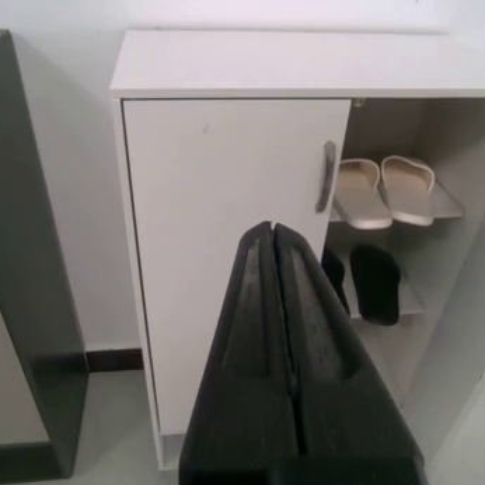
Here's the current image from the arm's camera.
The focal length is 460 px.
Operator: Teleop here, how wide is the dark slipper seen at (374, 268) so I can set the jaws (inches)?
Robot: 3.2in
Operator: I want to know how far the metal handle seen at (328, 146) is from the camera. In inches, please.
Robot: 22.8in
